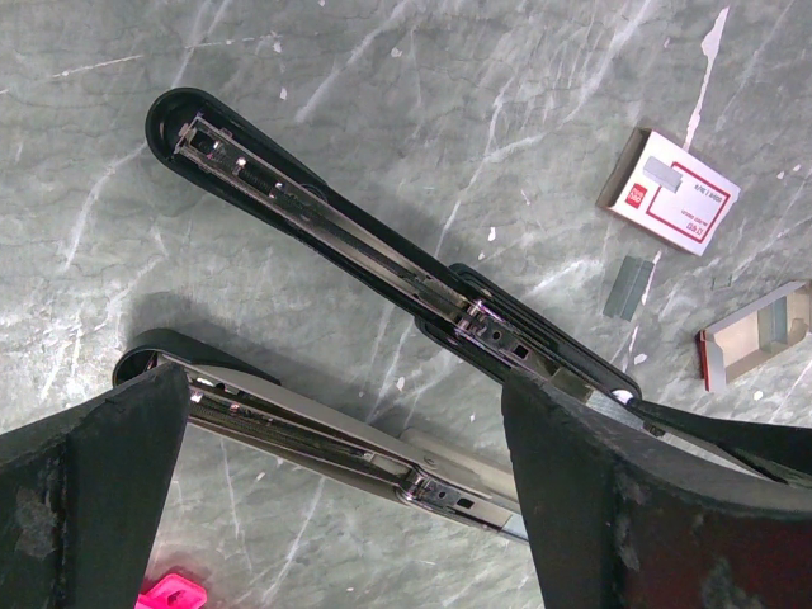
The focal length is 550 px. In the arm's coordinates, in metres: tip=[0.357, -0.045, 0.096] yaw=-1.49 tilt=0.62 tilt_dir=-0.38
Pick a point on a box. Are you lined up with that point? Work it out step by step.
Box: pixel (664, 190)
Where the gripper would land if lowered straight down: (287, 279)
Error right in the image ~ 0.178 m
Error up in the image ~ 0.033 m
Image right, in the arm's axes = (cos(yaw), sin(yaw)) = (cos(-1.49), sin(-1.49)) = (0.081, -0.997)
Image up, in the arm's axes = (-sin(yaw), cos(yaw)) = (0.997, 0.081)
Move = error right * image right + error up * image up = 0.178 * (0.081, -0.997) + 0.033 * (0.997, 0.081) = (0.047, -0.175) m
New position = tip + move = (0.357, -0.045) + (0.047, -0.175) = (0.404, -0.220) m
Length of the move = sqrt(0.047**2 + (-0.175)**2) = 0.181 m
Lined up (within 0.02 m)? 0.181 >= 0.02, so no
